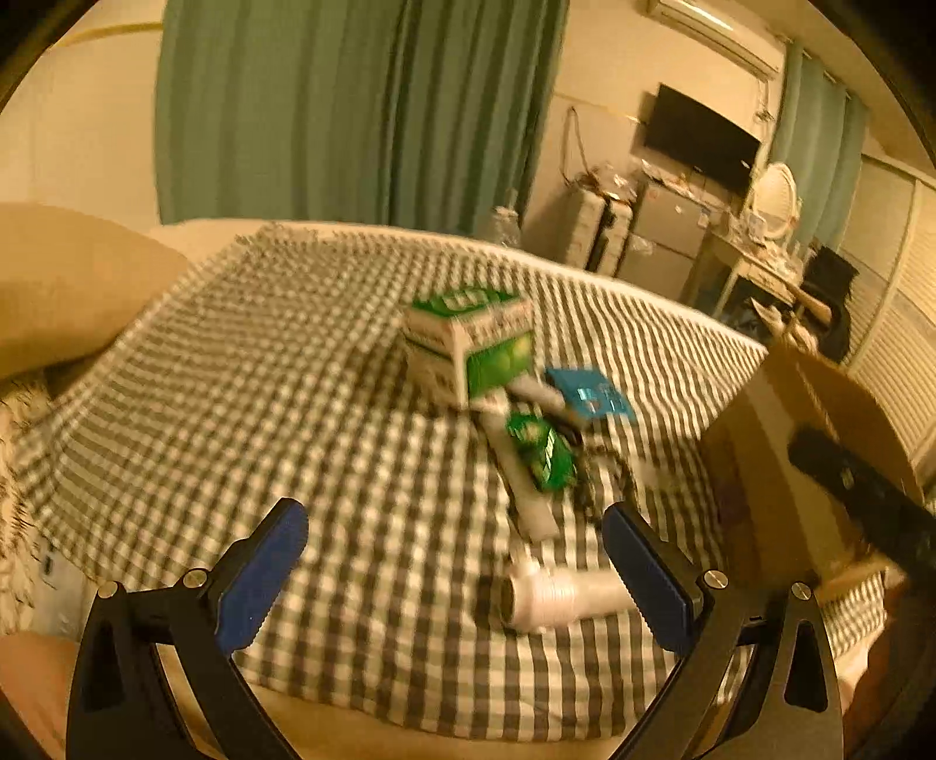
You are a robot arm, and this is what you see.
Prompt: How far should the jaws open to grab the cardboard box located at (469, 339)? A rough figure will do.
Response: ~115 mm

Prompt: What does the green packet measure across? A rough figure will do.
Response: ~37 mm

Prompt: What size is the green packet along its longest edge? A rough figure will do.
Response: ~66 mm

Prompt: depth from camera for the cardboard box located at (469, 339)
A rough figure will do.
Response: ~276 mm

